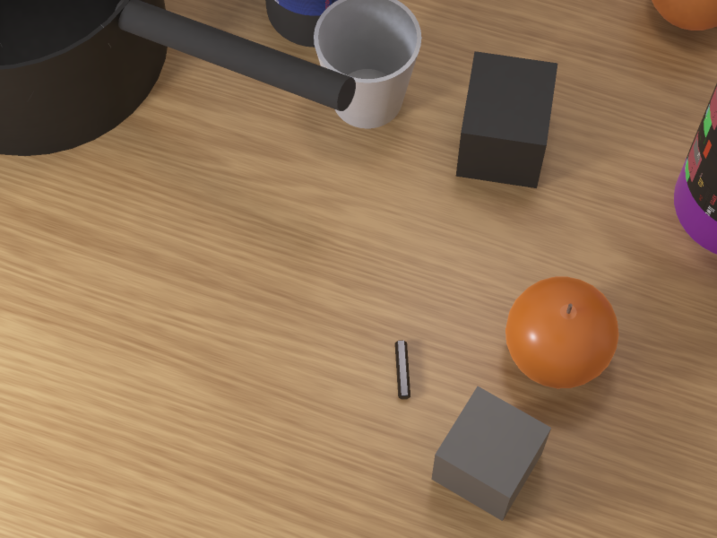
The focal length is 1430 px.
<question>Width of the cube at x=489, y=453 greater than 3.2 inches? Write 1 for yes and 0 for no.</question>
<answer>0</answer>
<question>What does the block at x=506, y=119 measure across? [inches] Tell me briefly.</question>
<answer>Side to side, the width of the block at x=506, y=119 is about 2.2 inches.</answer>
